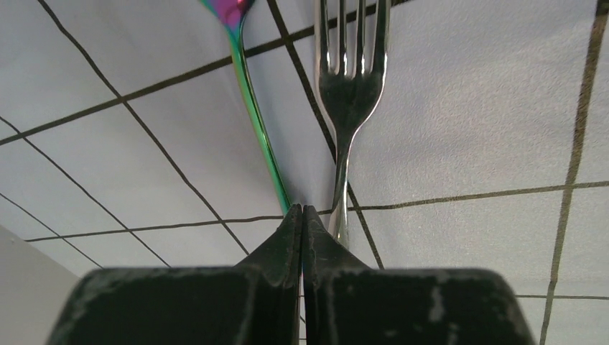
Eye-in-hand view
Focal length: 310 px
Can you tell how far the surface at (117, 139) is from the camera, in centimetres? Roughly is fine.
15 centimetres.
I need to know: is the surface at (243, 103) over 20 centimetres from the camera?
No.
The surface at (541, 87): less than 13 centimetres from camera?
Yes.
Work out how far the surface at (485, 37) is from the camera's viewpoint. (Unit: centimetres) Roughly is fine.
9 centimetres.
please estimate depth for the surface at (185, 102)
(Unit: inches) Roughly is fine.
5 inches.
